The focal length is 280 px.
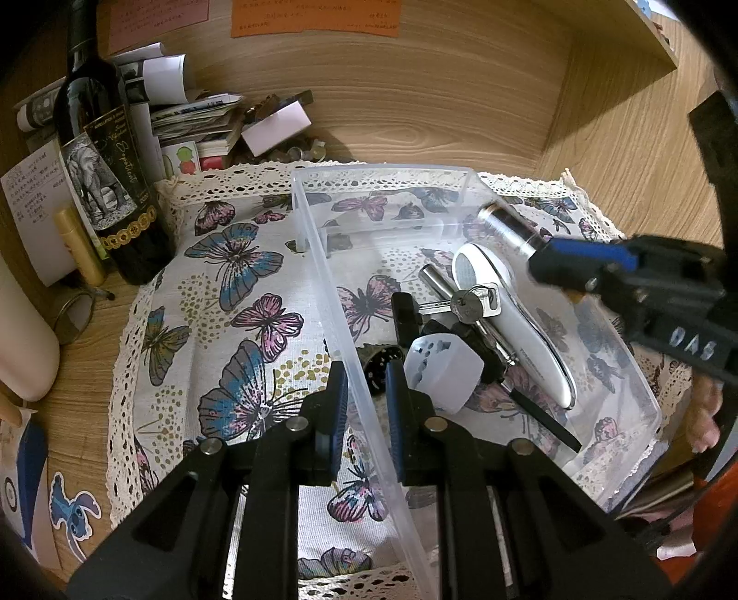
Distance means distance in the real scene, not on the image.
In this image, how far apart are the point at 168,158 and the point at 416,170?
0.236 meters

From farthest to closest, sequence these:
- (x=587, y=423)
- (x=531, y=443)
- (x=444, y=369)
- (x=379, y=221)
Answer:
(x=379, y=221), (x=587, y=423), (x=444, y=369), (x=531, y=443)

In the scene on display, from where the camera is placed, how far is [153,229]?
19.6 centimetres

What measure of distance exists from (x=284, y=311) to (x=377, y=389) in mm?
87

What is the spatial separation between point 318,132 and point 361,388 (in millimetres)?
355

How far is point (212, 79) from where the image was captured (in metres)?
0.229

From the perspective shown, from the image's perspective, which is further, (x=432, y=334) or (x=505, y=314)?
(x=505, y=314)

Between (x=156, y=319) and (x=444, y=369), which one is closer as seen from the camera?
(x=444, y=369)

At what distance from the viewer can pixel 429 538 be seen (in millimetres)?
109

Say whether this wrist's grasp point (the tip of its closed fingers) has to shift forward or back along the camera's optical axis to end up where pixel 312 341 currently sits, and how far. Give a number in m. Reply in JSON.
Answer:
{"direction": "forward", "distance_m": 0.054}

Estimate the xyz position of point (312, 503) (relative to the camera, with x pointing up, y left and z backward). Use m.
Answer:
(-0.107, 0.029, -0.117)

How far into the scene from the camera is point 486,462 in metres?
0.065

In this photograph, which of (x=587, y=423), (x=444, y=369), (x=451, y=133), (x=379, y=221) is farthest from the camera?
(x=451, y=133)

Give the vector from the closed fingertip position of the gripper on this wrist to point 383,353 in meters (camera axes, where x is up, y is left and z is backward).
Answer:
(0.004, -0.008, -0.027)

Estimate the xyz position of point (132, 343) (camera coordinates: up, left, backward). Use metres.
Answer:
(-0.036, 0.187, -0.164)

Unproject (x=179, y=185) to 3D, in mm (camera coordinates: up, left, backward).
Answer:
(113, 190, -222)

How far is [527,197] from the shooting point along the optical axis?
373 millimetres

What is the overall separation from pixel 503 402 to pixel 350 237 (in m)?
0.192

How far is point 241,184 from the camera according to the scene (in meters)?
0.252

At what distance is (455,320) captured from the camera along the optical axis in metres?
0.200

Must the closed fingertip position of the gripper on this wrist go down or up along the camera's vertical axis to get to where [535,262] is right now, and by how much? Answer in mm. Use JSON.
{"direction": "up", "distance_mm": 53}

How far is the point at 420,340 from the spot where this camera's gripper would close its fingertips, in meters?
0.043

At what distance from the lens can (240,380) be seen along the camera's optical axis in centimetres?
15.9

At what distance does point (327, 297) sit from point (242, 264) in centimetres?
13.2

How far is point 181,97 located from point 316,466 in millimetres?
304

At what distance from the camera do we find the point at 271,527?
41 millimetres

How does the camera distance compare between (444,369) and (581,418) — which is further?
(581,418)
